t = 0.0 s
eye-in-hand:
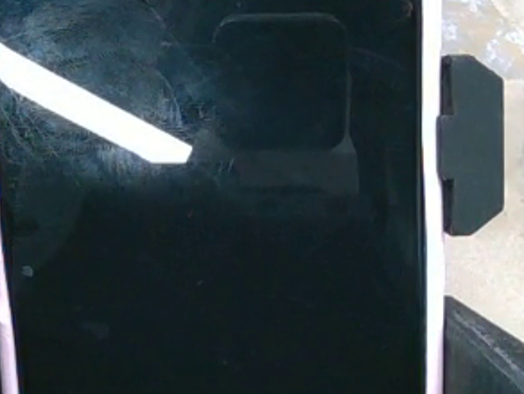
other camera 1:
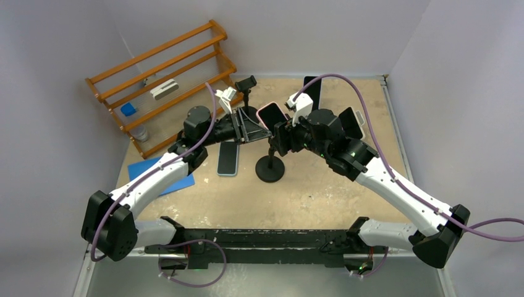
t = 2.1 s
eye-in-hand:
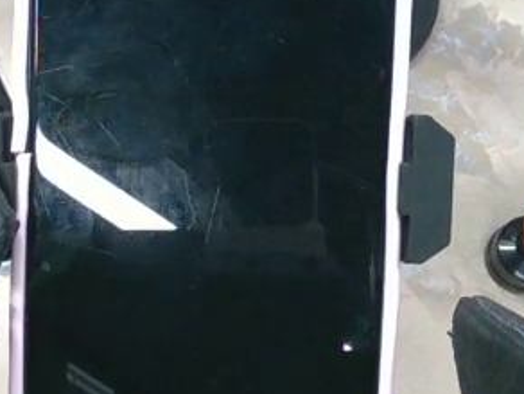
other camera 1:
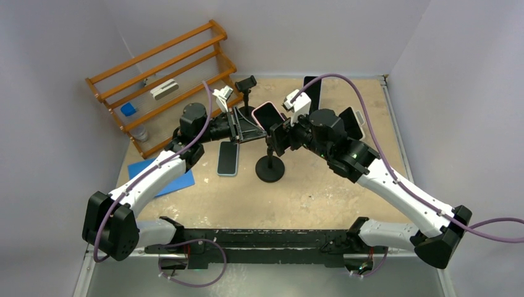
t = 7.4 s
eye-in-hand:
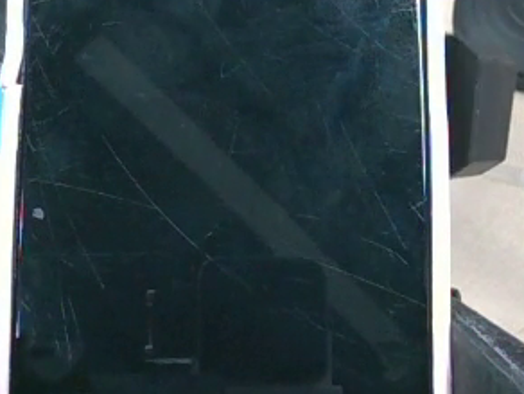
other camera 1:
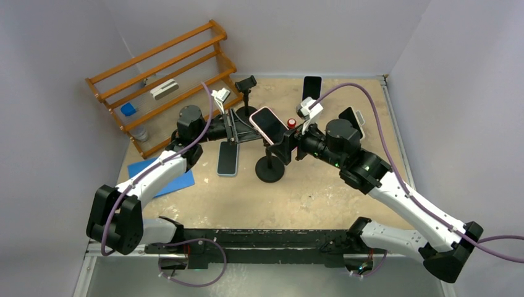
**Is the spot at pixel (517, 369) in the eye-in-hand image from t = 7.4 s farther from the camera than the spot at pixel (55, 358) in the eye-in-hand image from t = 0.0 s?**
no

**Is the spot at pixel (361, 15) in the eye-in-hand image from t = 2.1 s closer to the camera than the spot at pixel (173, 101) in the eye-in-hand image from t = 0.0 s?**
no

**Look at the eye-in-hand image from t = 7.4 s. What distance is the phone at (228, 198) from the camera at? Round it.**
approx. 13 centimetres

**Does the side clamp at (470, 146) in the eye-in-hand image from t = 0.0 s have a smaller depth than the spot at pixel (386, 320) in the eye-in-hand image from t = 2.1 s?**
yes

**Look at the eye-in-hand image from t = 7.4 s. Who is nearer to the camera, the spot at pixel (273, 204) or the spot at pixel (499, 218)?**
the spot at pixel (273, 204)

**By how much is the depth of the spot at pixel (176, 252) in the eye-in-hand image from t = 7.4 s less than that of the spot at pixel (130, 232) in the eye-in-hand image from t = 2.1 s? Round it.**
2 centimetres

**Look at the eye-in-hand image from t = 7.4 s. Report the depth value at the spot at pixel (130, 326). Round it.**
approx. 12 centimetres

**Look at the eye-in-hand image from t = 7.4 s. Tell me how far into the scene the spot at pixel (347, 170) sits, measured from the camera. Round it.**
approx. 13 centimetres

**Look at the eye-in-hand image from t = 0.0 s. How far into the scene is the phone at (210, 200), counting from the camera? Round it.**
approx. 13 centimetres

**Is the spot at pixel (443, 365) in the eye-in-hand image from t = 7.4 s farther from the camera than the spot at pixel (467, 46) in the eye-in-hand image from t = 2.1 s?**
no

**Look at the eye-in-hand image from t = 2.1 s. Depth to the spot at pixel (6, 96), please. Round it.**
approx. 16 centimetres

